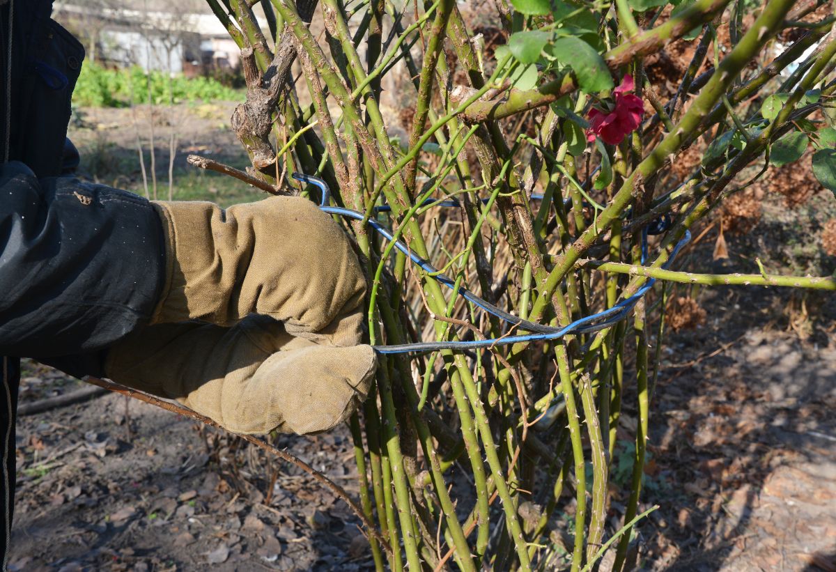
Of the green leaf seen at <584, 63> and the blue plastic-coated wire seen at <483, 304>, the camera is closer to the green leaf.
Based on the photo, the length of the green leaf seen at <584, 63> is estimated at 59 mm.
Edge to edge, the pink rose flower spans 49 mm.
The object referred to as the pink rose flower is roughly 73 mm long.
